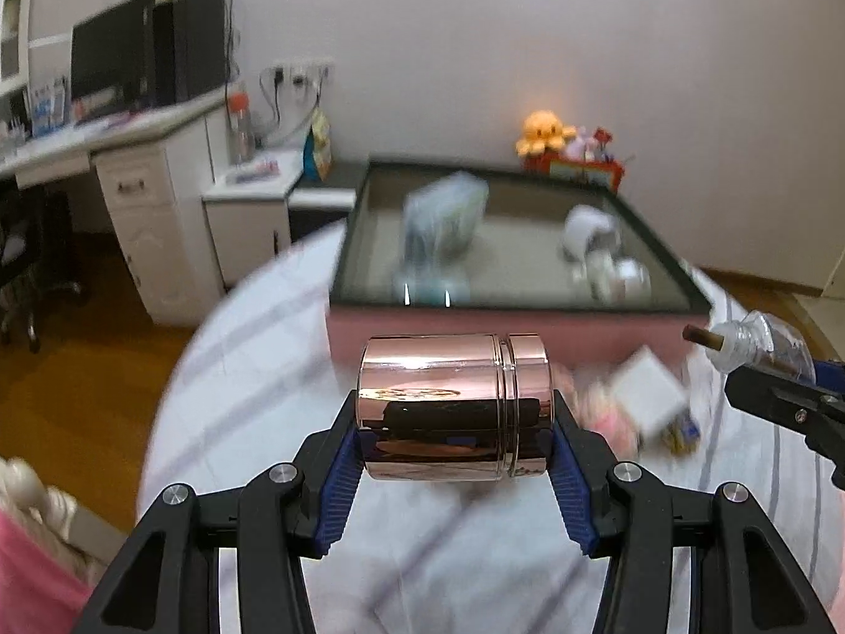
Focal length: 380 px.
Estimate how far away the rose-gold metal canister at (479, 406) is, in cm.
9.9
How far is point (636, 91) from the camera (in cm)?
122.2
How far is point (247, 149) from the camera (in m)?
1.16
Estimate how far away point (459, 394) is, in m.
0.10
